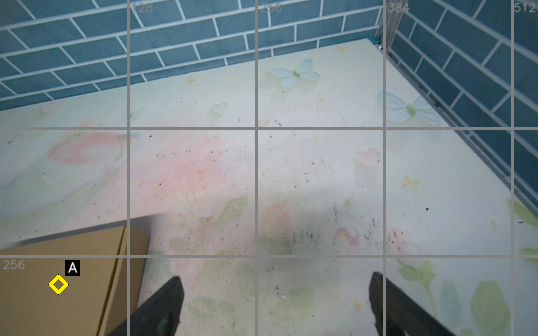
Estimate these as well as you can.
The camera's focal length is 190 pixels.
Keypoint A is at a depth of 208 mm.
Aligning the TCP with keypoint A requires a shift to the left.
